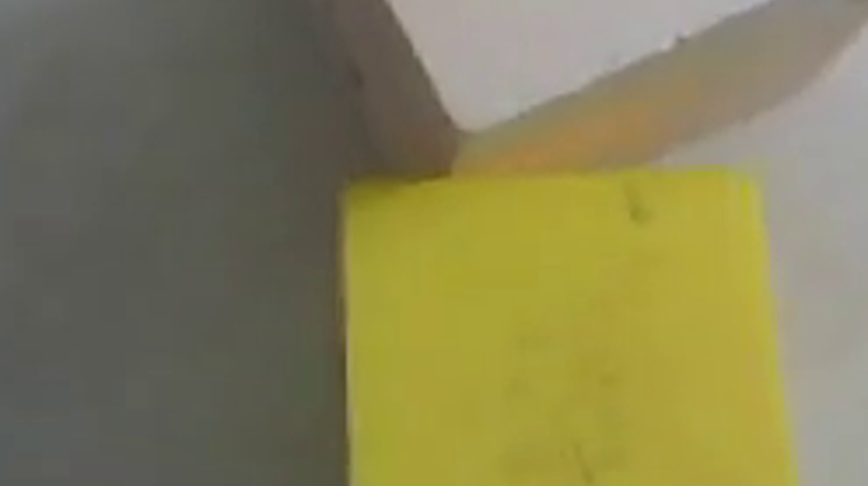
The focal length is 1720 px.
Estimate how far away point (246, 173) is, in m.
0.300
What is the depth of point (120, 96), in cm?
30.4
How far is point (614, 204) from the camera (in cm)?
24.0
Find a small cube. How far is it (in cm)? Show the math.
Location: (568, 414)
Edges: (352, 409), (782, 389)
Apparent span = √((782 - 352)² + (409 - 389)²) = 430 px
Real span ≈ 5.8 cm
Distance = focal length · real span / apparent span = 1720 · 5.8 / 430 = 23.2 cm
